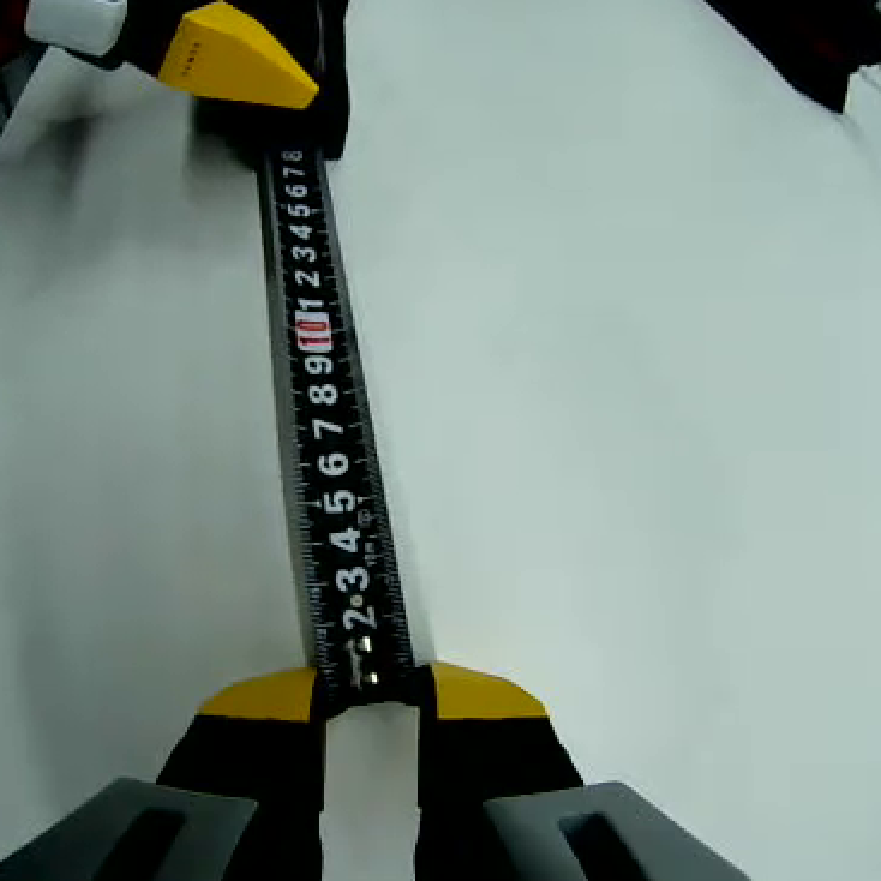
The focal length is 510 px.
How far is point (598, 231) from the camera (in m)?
0.162
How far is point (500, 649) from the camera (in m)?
0.123
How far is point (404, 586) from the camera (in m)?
0.128
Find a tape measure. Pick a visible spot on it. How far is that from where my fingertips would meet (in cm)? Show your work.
Where the fingertips would meet: at (387, 646), depth ≈ 12.5 cm
Tape measure: at (344, 541), depth ≈ 11.6 cm
Ahead = object depth − fingertip depth = 11.6 − 12.5 = -0.9 cm
Right of the fingertips ≈ -1.0 cm
Down from the fingertips ≈ -3.2 cm
Straight-line distance = √(ahead² + right² + down²) = √((-0.9)² + (-1.0)² + (-3.2)²) = 3.5 cm
